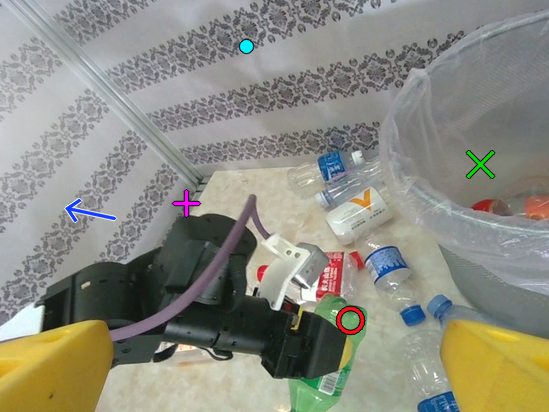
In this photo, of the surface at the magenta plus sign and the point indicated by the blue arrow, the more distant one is the surface at the magenta plus sign.
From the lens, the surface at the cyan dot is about 59.6 centimeters away.
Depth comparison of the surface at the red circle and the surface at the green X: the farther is the surface at the green X.
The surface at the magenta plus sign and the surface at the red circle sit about 76.9 centimeters from each other.
